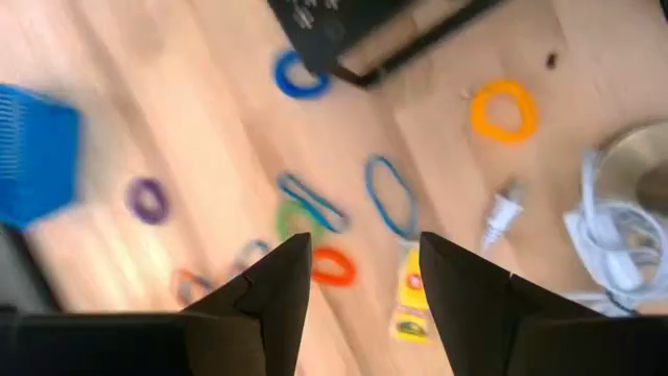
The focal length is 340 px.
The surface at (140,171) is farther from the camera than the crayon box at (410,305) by 89 mm.
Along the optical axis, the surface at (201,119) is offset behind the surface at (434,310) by 260 mm.
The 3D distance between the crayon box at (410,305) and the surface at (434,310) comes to 224 mm.
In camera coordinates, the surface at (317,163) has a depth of 326 mm.
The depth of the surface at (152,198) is 392 mm.
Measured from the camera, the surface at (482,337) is 69 mm away.
